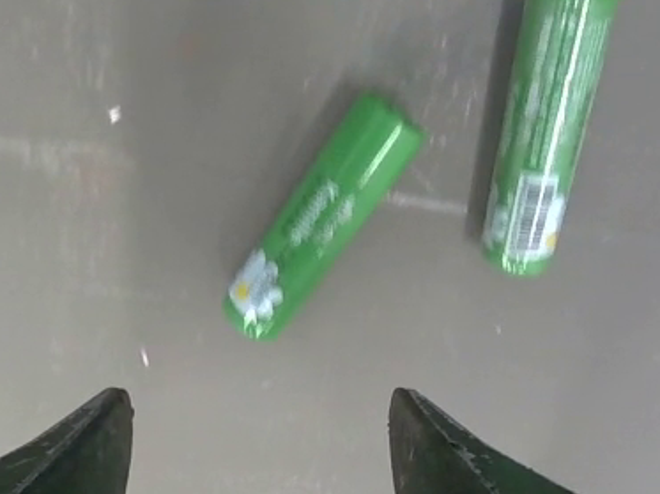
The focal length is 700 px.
**Question:** distance camera pixel (406, 333)
Measure in centimeters. A rough figure will do. Tell me briefly.
**Answer:** Pixel (406, 333) sits about 21cm away.

**Question:** distance camera pixel (245, 438)
Measure in centimeters. A rough figure will do. Tell me briefly.
**Answer:** Pixel (245, 438) sits about 22cm away.

**Question:** distance camera pixel (429, 215)
Measure in centimeters. A rough figure will do. Tell me briefly.
**Answer:** Pixel (429, 215) sits about 19cm away.

**Question:** distance camera pixel (236, 154)
Measure in centimeters. A rough figure will do. Tell me briefly.
**Answer:** Pixel (236, 154) sits about 18cm away.

**Question:** distance camera pixel (333, 411)
Measure in centimeters. A rough figure will do. Tell me briefly.
**Answer:** Pixel (333, 411) sits about 22cm away.

